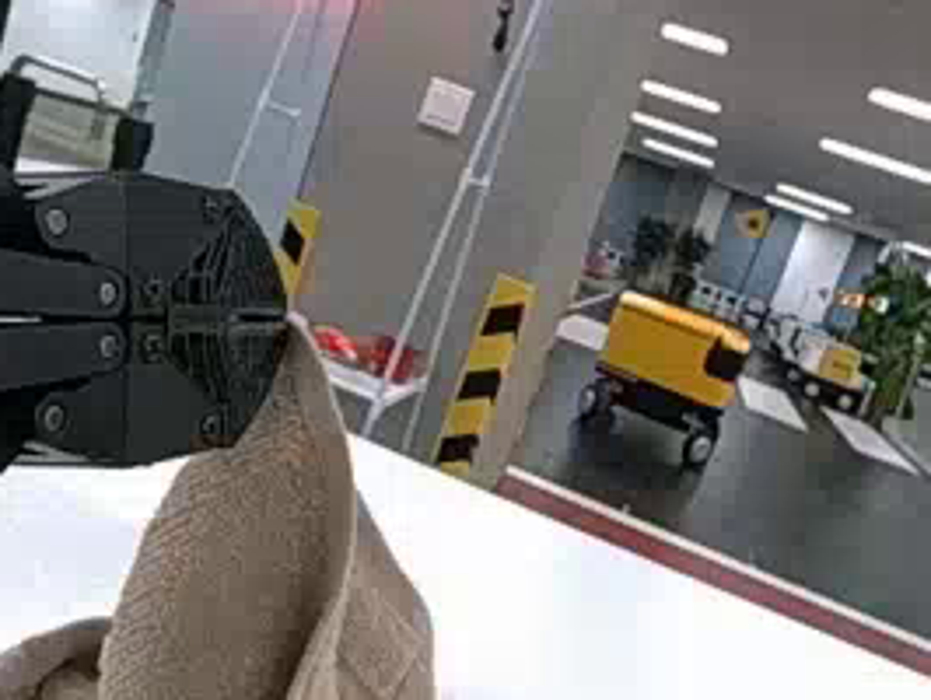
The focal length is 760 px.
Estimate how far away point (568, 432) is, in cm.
389.5
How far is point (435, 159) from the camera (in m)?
2.008
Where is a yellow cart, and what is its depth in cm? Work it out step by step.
Pixel: (670, 365)
Opposite edges: (602, 351), (725, 403)
Apparent size = √((725 - 602)² + (403 - 351)²) = 134 px
Physical size ≈ 68.2 cm
Distance from the camera = focal length × physical size / apparent size = 760 × 68.2 / 134 = 386.8 cm
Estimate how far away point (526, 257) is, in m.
1.996
